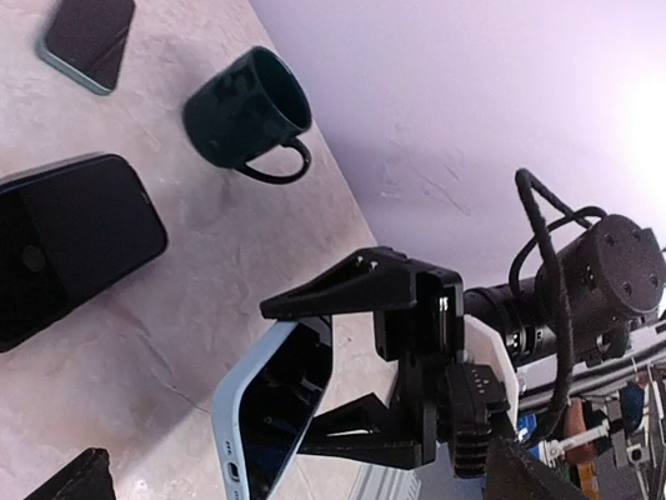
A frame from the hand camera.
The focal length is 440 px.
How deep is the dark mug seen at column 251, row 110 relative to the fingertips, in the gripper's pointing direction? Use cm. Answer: 29.5 cm along the approach axis.
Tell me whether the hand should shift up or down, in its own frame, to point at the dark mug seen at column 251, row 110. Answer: Move the gripper up.
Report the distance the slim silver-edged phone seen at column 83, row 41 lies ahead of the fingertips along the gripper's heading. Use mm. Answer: 259 mm or so.
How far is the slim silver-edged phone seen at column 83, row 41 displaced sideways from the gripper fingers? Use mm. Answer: It comes to 158 mm to the left.
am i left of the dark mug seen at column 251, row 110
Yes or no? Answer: no
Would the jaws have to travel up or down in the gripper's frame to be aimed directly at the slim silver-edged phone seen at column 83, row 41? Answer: Move the gripper up.
